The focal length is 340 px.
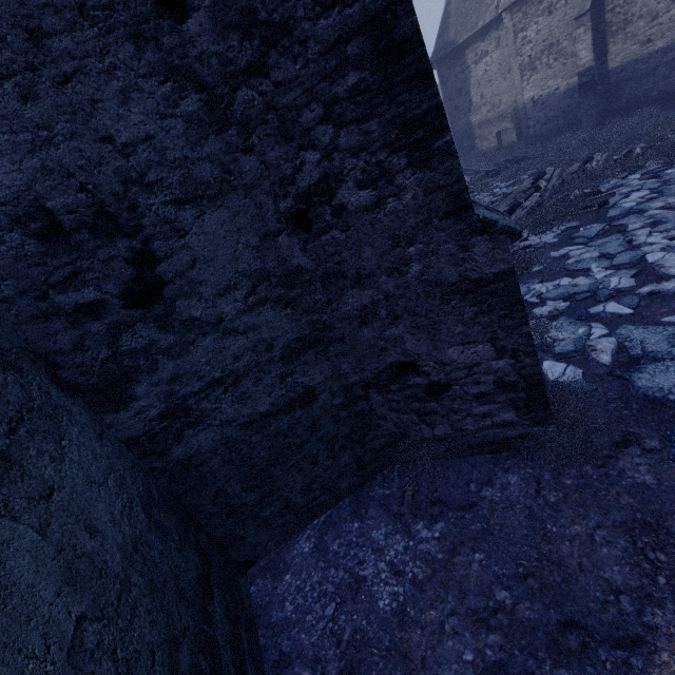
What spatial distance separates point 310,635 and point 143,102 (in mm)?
4187

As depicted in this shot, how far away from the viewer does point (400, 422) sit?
3547mm

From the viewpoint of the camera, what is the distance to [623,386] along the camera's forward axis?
3.55 metres

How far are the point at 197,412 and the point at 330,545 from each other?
1873 millimetres

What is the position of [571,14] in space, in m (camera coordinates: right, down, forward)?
(10.78, -14.92, 15.58)

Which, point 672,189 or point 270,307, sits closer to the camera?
point 270,307

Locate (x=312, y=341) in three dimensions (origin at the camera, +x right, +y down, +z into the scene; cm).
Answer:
(-23, 3, 317)

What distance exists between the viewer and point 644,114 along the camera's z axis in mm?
13680

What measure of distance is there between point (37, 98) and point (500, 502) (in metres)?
4.55

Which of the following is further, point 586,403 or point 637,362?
point 637,362

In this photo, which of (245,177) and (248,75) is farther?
(245,177)

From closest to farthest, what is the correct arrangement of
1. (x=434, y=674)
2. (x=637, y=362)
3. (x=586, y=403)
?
(x=434, y=674) < (x=586, y=403) < (x=637, y=362)

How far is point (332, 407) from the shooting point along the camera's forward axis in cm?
343

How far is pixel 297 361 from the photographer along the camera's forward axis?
10.4ft

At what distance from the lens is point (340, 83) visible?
7.28ft

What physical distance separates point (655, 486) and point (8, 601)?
3.99 metres

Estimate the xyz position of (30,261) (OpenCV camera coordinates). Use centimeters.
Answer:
(-205, -51, 225)

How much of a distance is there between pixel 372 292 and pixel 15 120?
2.59 m

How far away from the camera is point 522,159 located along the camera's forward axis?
51.7 feet

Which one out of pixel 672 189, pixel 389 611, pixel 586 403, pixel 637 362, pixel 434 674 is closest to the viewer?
pixel 434 674

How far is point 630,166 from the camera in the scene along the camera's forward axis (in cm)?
880

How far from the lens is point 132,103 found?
226 cm

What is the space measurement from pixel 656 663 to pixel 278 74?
4.25 metres
